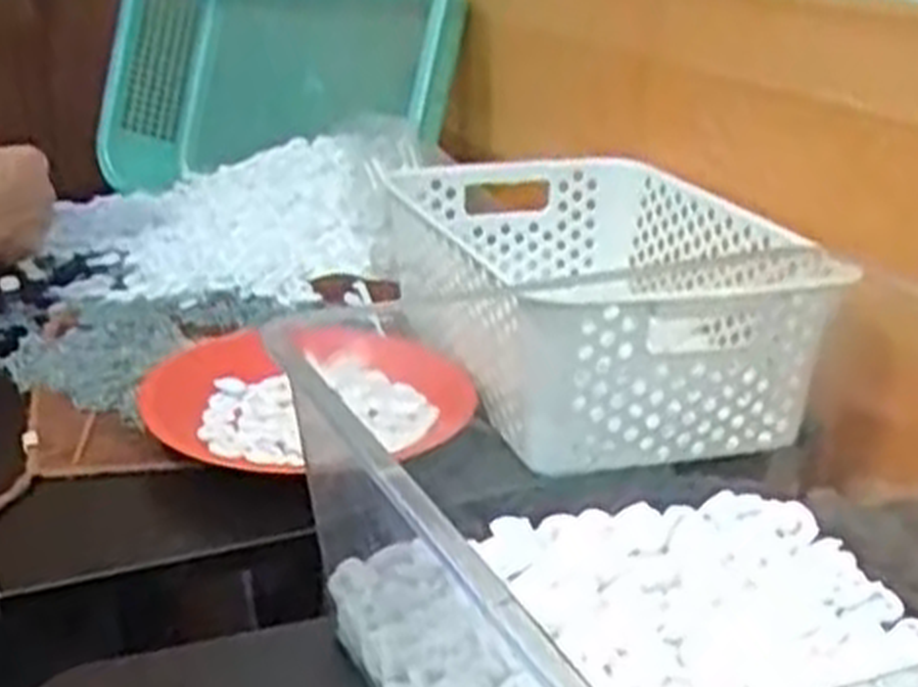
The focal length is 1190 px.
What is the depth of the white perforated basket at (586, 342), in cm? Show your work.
Edges: (399, 284), (859, 278)
Real span ≈ 30.8 cm
Span in pixels = √((859 - 399)² + (284 - 278)²) = 460 px
Depth = focal length · real span / span in pixels = 1190 · 30.8 / 460 = 79.7 cm
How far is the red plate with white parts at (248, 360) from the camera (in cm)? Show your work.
Edges: (137, 405), (478, 396)
Real span ≈ 21.3 cm
Span in pixels = √((478 - 137)² + (405 - 396)²) = 341 px
Depth = focal length · real span / span in pixels = 1190 · 21.3 / 341 = 74.3 cm
